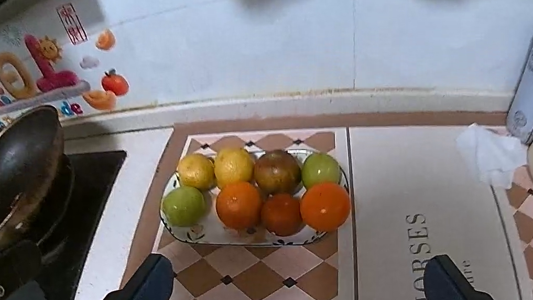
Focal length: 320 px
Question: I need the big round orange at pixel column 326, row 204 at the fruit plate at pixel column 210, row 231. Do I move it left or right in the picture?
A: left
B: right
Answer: A

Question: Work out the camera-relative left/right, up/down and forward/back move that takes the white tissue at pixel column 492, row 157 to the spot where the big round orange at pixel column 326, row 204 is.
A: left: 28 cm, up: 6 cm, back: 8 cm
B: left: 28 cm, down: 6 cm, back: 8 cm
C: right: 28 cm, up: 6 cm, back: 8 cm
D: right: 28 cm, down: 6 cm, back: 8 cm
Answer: B

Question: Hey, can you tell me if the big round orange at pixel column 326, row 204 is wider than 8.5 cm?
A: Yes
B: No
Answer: B

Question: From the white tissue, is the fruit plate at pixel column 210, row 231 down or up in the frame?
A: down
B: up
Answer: A

